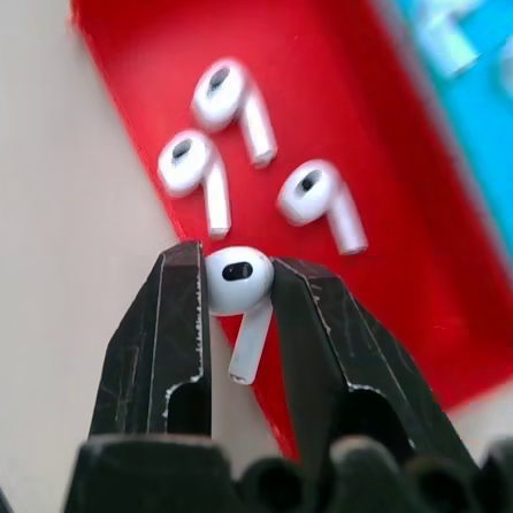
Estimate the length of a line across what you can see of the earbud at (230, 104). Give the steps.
Physical size ≈ 2.9 cm
Edges: (202, 76), (276, 150)
Size in the image = √((276 - 202)² + (150 - 76)²) = 105 px
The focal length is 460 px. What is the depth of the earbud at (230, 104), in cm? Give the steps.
Depth = focal length × physical size / size in the image = 460 × 2.9 / 105 = 12.7 cm
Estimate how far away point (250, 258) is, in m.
0.10
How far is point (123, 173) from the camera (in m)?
0.14
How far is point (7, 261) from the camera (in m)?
0.13
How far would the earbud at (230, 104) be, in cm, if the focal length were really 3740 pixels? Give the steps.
Depth = focal length × physical size / size in the image = 3740 × 2.9 / 105 = 103.3 cm
